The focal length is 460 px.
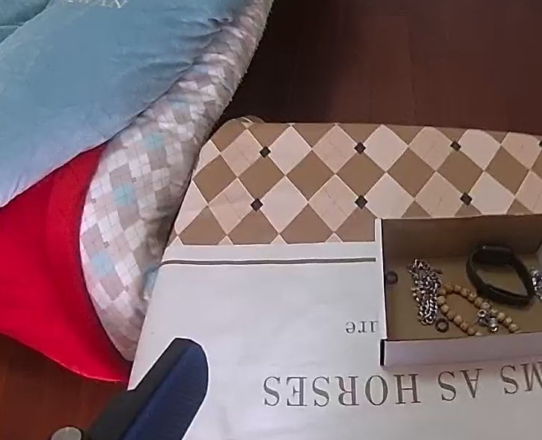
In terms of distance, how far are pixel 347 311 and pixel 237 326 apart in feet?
0.364

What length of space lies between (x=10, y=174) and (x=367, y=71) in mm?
1139

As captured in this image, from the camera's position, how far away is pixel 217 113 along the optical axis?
0.708m

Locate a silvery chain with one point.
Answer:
[425,289]

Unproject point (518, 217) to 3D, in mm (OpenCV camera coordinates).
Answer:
(229, -2, 380)

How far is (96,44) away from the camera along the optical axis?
537 millimetres

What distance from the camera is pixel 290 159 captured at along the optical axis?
56.5 cm

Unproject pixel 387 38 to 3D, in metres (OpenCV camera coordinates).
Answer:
(0.380, -0.627, 1.447)

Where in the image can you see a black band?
(500, 274)

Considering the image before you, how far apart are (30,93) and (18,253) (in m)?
0.200

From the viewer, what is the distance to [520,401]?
0.345 metres

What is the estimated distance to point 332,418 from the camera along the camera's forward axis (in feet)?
1.239

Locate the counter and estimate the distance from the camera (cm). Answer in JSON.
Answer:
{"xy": [269, 166], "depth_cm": 56.4}

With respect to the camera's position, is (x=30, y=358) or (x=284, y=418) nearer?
(x=284, y=418)

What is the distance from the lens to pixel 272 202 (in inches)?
20.89

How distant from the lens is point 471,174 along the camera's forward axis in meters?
0.502

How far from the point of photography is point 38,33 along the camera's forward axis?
1.748 feet

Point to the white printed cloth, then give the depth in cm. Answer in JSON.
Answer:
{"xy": [240, 300], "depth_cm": 46.5}

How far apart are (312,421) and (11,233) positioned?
43.6 cm

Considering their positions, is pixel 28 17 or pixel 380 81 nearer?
pixel 28 17

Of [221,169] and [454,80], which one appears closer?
[221,169]
